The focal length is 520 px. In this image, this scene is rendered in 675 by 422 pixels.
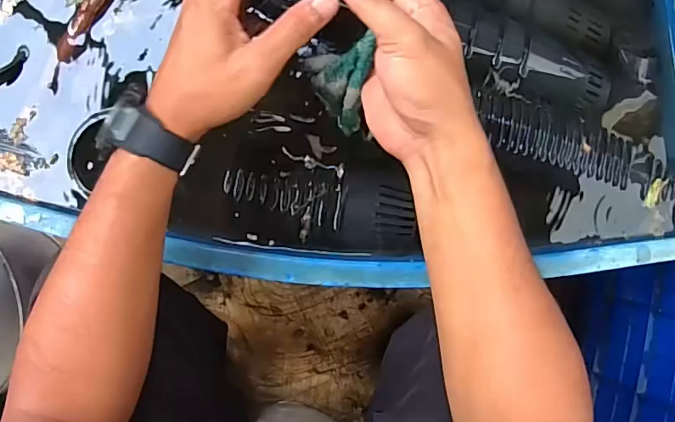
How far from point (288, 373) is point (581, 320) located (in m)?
0.504

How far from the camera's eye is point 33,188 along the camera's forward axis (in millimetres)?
413

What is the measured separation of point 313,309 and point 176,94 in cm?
61.2

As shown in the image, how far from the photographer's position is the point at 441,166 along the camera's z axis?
31.0 centimetres

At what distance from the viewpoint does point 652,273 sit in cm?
61.1

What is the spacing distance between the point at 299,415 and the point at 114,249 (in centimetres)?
62.8

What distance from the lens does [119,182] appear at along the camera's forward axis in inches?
11.70

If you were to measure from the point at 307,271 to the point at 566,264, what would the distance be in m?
0.229

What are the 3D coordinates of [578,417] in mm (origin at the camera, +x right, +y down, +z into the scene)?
(153, 128, 283)

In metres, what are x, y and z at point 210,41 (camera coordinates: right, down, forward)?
(-0.074, -0.101, 0.290)

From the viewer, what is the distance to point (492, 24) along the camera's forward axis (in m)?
0.450

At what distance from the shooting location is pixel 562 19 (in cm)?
47.6

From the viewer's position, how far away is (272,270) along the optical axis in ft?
1.364

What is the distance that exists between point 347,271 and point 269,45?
0.200 metres

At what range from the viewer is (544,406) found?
0.280 meters

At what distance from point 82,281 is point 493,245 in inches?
9.78

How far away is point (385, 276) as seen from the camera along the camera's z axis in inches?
16.71

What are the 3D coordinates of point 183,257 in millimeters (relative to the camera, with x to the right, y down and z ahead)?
(-125, 38, 409)
